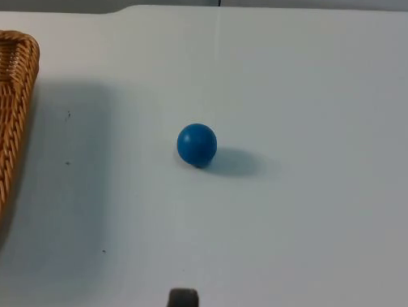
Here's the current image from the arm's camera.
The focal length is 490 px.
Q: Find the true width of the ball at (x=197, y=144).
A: A grasp on the ball at (x=197, y=144) requires a jaw opening of about 4.3 cm.
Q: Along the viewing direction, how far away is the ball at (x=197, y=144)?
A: From where the picture was taken, the ball at (x=197, y=144) is about 50.3 cm away.
